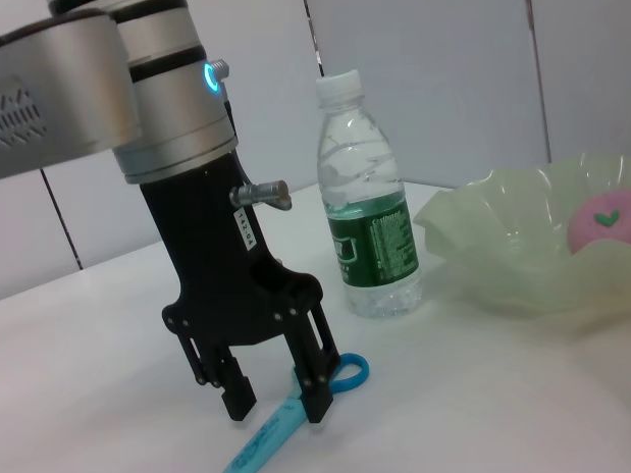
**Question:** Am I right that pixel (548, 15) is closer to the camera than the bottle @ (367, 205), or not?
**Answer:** No

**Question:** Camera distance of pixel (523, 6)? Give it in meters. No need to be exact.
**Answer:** Estimated at 0.55 meters.

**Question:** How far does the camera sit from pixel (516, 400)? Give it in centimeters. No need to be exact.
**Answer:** The depth is 33 centimeters.

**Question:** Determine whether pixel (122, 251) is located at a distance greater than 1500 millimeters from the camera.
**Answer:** No

